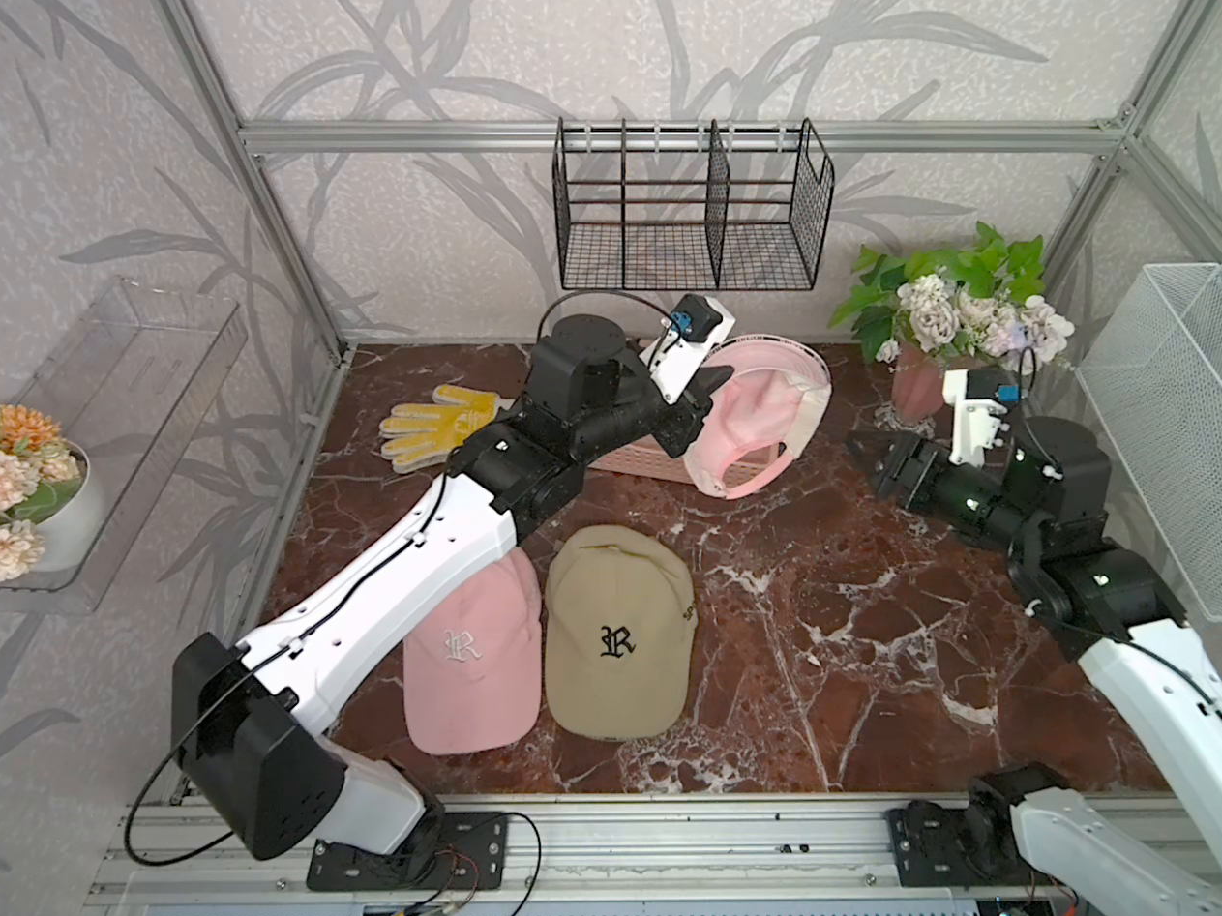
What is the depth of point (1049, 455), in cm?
53.1
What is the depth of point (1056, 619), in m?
0.517
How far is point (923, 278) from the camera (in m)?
0.862
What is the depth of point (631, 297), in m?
0.514
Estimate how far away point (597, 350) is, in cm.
52.9
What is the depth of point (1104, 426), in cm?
85.6
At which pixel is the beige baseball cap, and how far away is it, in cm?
(619, 607), 83.0 cm
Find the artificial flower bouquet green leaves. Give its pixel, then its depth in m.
(985, 297), 0.870 m
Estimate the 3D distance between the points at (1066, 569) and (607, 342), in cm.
38.0
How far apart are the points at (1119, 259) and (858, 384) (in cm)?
40.1
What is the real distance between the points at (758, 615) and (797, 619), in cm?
5.1
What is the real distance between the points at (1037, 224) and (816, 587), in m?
0.663
